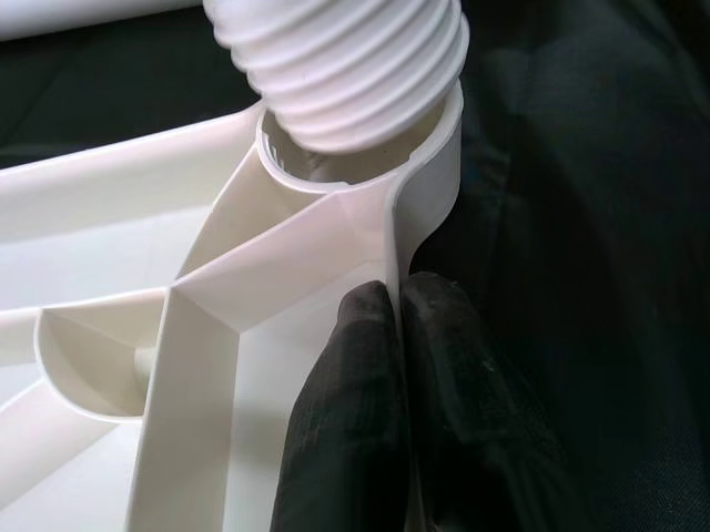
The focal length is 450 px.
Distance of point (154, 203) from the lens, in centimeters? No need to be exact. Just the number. 19
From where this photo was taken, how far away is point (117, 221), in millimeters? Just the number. 196
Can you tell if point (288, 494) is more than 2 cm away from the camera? yes
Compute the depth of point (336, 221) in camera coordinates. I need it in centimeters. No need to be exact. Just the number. 12
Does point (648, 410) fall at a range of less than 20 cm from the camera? yes
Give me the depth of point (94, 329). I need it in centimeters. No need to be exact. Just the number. 15
